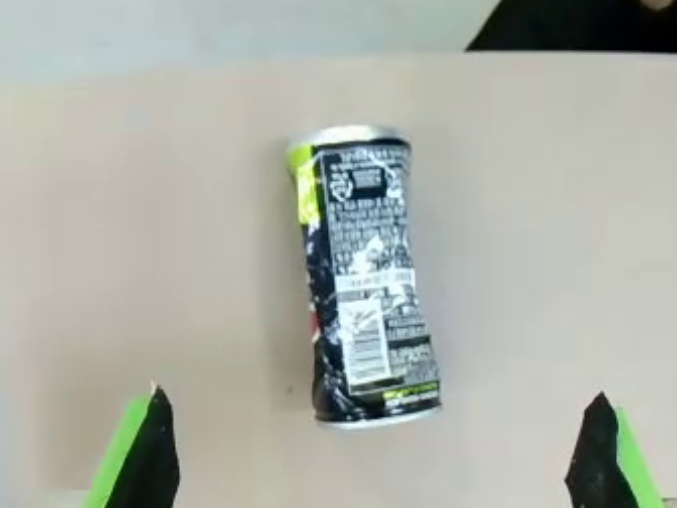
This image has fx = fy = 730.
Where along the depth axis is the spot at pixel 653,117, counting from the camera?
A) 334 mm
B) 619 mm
A) 334 mm
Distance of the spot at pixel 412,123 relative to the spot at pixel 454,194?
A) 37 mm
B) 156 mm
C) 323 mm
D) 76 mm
A) 37 mm
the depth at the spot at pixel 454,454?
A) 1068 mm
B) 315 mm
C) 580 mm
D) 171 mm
B) 315 mm
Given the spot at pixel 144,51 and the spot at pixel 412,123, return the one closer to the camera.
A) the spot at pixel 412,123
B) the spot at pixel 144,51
A) the spot at pixel 412,123
